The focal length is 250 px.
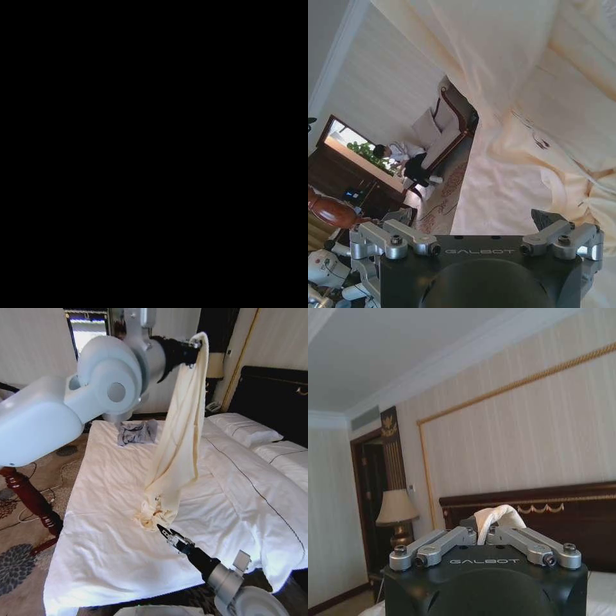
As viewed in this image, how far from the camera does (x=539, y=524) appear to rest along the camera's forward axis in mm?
1778

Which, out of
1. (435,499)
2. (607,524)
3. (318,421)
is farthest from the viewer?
(318,421)

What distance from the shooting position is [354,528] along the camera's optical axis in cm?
351.2

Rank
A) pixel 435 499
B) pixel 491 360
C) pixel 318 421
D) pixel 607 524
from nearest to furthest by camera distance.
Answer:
pixel 607 524
pixel 491 360
pixel 435 499
pixel 318 421

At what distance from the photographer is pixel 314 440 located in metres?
3.306

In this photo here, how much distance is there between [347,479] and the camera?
3548 millimetres

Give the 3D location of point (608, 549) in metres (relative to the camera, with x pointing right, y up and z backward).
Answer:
(0.887, -0.530, -1.509)

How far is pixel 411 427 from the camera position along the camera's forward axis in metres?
2.718

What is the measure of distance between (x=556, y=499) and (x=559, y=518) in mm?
127

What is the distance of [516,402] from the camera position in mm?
1915

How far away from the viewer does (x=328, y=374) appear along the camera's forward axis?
2.392 m

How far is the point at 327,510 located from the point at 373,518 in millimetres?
598

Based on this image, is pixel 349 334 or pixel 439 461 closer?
pixel 349 334

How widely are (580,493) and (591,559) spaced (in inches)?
16.52

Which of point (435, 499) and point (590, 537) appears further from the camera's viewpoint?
point (435, 499)

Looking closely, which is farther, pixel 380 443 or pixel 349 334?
pixel 380 443

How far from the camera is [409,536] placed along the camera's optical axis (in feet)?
8.416

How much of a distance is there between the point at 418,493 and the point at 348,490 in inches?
55.58

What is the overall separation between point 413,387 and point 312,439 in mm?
1650

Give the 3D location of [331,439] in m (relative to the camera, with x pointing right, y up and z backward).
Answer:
(-1.789, 0.303, -3.471)

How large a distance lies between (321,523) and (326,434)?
117.6cm

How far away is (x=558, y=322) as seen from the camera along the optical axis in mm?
1700

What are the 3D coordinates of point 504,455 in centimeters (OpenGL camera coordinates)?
(33.2, 5.3, -200.2)
